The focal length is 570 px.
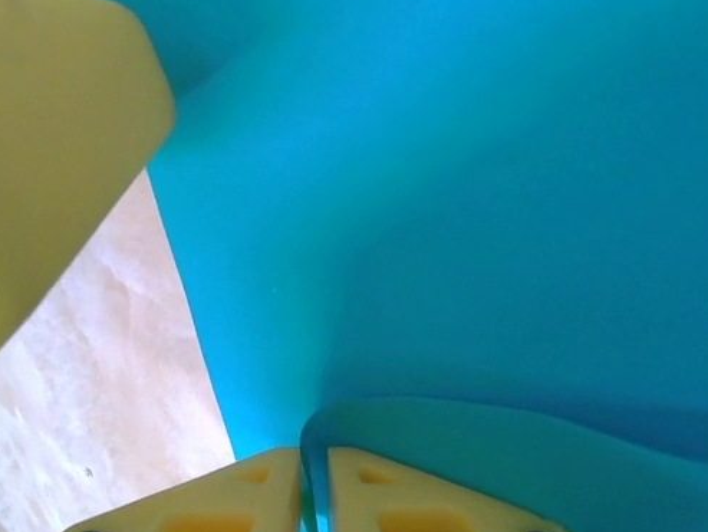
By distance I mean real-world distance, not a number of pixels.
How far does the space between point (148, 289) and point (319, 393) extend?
46 mm

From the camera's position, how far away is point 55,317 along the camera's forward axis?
0.146 m

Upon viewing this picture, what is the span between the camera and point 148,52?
0.068 meters

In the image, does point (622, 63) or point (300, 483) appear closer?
point (622, 63)

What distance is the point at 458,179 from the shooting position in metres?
0.067

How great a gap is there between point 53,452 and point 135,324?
8.5 cm

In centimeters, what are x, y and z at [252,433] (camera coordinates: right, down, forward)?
(-1.9, 3.1, 10.5)

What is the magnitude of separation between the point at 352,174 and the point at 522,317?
0.028 m

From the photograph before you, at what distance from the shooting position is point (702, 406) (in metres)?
0.060

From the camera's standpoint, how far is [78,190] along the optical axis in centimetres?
5.4

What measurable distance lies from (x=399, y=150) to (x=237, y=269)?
0.038m

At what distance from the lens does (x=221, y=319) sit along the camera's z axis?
0.100 m

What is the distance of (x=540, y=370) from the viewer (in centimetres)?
6.9

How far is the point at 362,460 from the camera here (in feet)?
0.273

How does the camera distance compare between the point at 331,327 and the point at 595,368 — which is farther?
the point at 331,327

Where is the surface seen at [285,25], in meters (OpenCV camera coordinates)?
(-0.009, -0.032, 0.073)

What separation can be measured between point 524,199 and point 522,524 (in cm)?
3.7

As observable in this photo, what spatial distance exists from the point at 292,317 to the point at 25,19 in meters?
0.055

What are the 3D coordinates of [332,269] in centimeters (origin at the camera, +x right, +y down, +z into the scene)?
(-0.3, 0.1, 8.2)

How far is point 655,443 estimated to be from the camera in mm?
64

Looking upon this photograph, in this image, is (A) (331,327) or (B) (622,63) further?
(A) (331,327)
